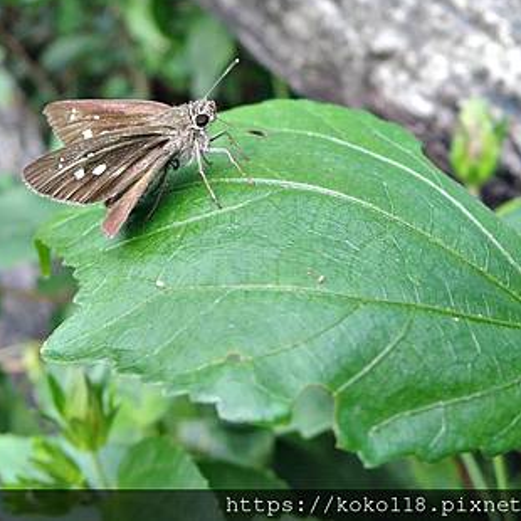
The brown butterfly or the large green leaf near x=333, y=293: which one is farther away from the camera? That would be the brown butterfly.
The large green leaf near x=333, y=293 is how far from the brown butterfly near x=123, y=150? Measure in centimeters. Best guess: 3.7 cm.
